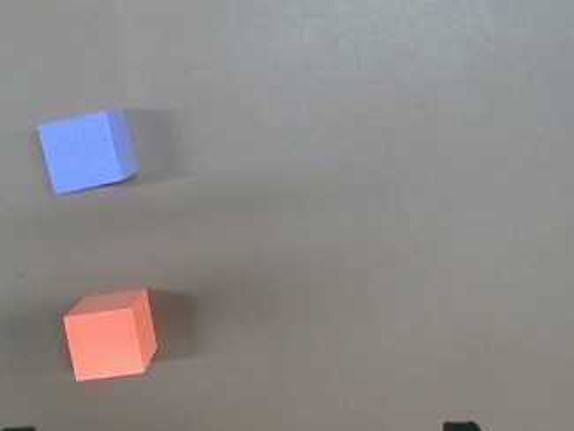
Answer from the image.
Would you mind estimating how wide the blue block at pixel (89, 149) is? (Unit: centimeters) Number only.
7.2
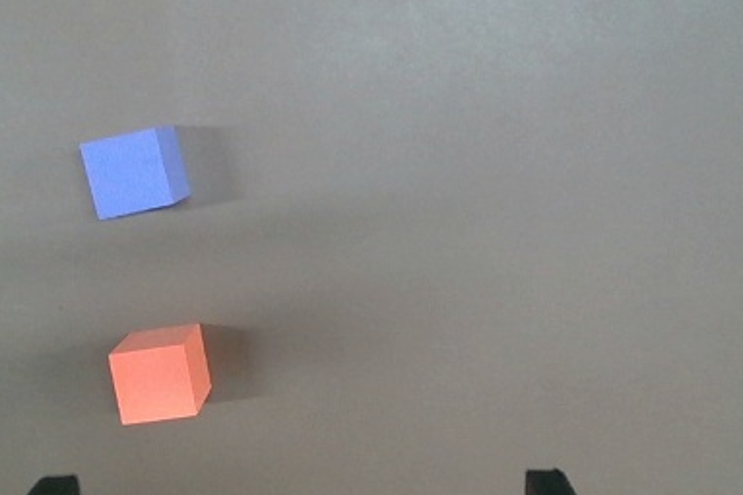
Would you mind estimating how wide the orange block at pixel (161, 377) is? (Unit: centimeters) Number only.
7.6
